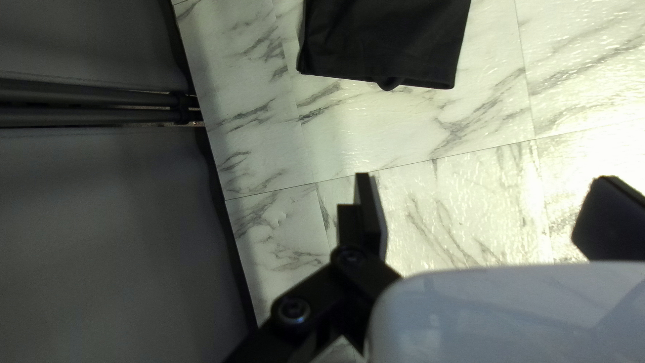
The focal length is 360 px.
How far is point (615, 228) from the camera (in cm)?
12.7
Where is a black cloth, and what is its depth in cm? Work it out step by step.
Position in the image: (386, 42)
Edges: (302, 45), (460, 45)
Size in the image = 460 - 302 = 158 px
Actual size ≈ 21.2 cm
Distance = focal length × actual size / size in the image = 360 × 21.2 / 158 = 48.3 cm
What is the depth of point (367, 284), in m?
0.093
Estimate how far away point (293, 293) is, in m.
0.097
